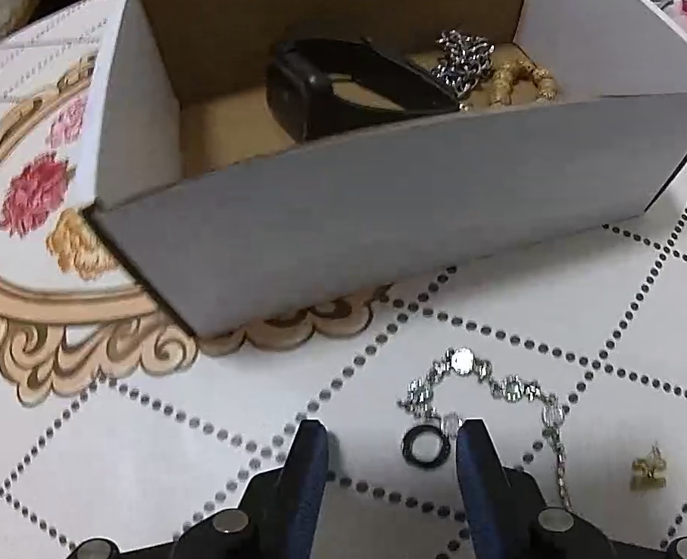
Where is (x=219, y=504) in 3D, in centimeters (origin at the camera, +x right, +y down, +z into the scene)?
(-3.7, 6.4, 12.0)

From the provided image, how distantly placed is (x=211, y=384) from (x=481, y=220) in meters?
0.10

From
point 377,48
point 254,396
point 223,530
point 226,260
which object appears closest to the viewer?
point 223,530

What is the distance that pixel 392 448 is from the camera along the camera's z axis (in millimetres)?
125

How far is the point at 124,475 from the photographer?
0.12 metres

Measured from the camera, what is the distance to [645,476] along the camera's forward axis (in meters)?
0.11

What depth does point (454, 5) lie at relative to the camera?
18.3cm

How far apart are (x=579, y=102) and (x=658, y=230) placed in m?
0.10

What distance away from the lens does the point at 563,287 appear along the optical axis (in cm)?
14.5

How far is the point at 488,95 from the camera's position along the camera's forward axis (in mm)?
185

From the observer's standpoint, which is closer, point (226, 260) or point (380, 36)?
point (226, 260)

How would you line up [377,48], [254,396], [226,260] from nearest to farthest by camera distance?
[226,260]
[254,396]
[377,48]

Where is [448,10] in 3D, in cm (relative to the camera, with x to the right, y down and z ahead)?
(4.5, -12.5, 18.5)

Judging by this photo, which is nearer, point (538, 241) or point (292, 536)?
point (292, 536)

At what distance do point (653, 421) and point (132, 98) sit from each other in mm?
191

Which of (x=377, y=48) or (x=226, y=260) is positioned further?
(x=377, y=48)

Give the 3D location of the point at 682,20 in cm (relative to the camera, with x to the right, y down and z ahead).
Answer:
(52.6, -43.3, 51.1)

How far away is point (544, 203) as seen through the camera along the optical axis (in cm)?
12.9

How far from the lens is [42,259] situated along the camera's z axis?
6.46 inches

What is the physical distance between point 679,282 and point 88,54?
1.092 feet

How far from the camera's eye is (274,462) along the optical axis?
0.411 feet

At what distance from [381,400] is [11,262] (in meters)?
0.17
